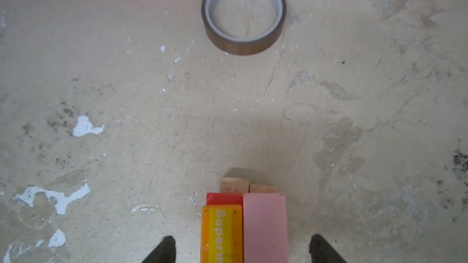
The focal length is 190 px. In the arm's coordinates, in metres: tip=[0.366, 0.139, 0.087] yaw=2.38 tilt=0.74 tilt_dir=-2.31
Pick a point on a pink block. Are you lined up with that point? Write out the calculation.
Pink block: at (266, 246)
Going straight down, the gripper lands at: (240, 235)
Offset right in the image ≈ 0.016 m
Offset up in the image ≈ -0.007 m
Image right, in the arm's axes = (cos(yaw), sin(yaw)) = (cos(2.38), sin(2.38)) = (-0.724, 0.690)
Image up, in the arm's axes = (-sin(yaw), cos(yaw)) = (-0.690, -0.724)
Move = offset right × image right + offset up × image up = 0.016 × (-0.724, 0.690) + (-0.007) × (-0.690, -0.724) = (-0.007, 0.016) m
Target = tip + move = (0.366, 0.139) + (-0.007, 0.016) = (0.359, 0.155) m
Distance to move = √((-0.007)² + 0.016²) = 0.017 m
Lined up (within 0.02 m)? 0.017 < 0.02, so yes
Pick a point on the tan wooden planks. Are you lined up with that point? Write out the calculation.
Tan wooden planks: at (235, 185)
Going straight down, the gripper lands at: (240, 235)
Offset right in the image ≈ -0.004 m
Offset up in the image ≈ 0.032 m
Image right, in the arm's axes = (cos(yaw), sin(yaw)) = (cos(2.38), sin(2.38)) = (-0.724, 0.690)
Image up, in the arm's axes = (-sin(yaw), cos(yaw)) = (-0.690, -0.724)
Move = offset right × image right + offset up × image up = -0.004 × (-0.724, 0.690) + 0.032 × (-0.690, -0.724) = (-0.019, -0.026) m
Target = tip + move = (0.366, 0.139) + (-0.019, -0.026) = (0.347, 0.113) m
Distance to move = √((-0.019)² + (-0.026)²) = 0.032 m
Lined up (within 0.02 m)? 0.032 ≥ 0.02, so no
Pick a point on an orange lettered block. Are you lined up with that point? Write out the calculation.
Orange lettered block: at (221, 257)
Going straight down, the gripper lands at: (240, 235)
Offset right in the image ≈ -0.012 m
Offset up in the image ≈ -0.013 m
Image right, in the arm's axes = (cos(yaw), sin(yaw)) = (cos(2.38), sin(2.38)) = (-0.724, 0.690)
Image up, in the arm's axes = (-sin(yaw), cos(yaw)) = (-0.690, -0.724)
Move = offset right × image right + offset up × image up = -0.012 × (-0.724, 0.690) + (-0.013) × (-0.690, -0.724) = (0.018, 0.001) m
Target = tip + move = (0.366, 0.139) + (0.018, 0.001) = (0.384, 0.140) m
Distance to move = √(0.018² + 0.001²) = 0.018 m
Lined up (within 0.02 m)? 0.018 < 0.02, so yes
